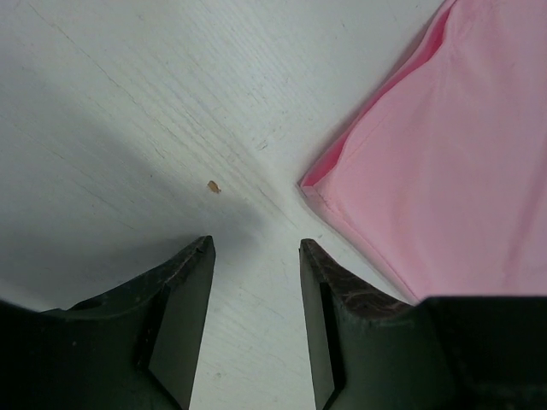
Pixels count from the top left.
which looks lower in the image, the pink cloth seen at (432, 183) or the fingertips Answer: the fingertips
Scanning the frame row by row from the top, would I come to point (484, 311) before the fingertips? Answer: no
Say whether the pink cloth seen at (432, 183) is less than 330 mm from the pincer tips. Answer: yes
